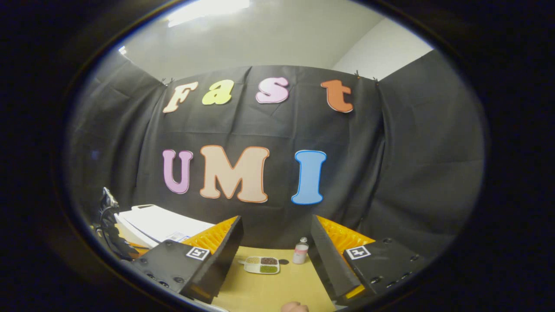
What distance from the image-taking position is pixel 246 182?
2.232 feet

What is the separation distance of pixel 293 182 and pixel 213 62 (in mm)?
2022

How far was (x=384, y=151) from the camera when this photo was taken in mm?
638

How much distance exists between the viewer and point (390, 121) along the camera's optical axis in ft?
1.98

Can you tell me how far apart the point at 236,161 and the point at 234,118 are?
10.63 inches

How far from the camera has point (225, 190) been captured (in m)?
0.68

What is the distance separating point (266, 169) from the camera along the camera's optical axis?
688mm

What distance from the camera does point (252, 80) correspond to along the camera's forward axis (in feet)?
2.43

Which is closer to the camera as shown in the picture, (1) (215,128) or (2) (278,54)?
(1) (215,128)

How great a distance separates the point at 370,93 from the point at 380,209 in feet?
2.74

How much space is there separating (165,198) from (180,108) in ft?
2.31

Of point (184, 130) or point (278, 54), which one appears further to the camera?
point (278, 54)

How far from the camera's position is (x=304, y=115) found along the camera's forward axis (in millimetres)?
705

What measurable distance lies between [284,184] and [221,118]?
54.2 cm

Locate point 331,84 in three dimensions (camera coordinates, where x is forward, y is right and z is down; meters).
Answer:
(0.713, 0.336, -0.536)

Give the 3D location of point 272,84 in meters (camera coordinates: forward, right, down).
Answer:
(0.732, -0.031, -0.520)

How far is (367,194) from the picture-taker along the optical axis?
666 mm

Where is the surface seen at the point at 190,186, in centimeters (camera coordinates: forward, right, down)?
(67.3, -51.0, 18.3)

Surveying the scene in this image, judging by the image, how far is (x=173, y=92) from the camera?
2.461 ft

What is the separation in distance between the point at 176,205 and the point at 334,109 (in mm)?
1170
